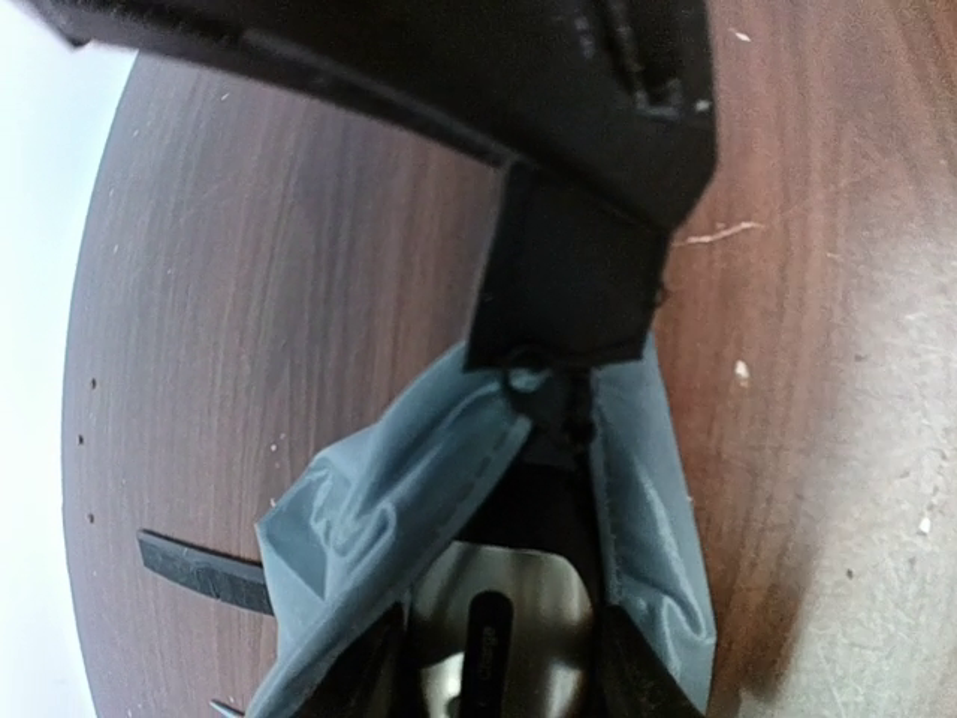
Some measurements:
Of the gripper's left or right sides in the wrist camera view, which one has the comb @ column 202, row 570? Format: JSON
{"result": "left"}
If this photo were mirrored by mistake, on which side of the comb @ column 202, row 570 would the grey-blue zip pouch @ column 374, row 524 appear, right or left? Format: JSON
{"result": "left"}
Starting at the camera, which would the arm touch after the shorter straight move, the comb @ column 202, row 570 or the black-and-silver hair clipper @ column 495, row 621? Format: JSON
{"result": "the black-and-silver hair clipper"}
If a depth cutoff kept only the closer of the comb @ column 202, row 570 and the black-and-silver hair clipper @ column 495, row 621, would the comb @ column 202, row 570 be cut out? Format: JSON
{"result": "yes"}
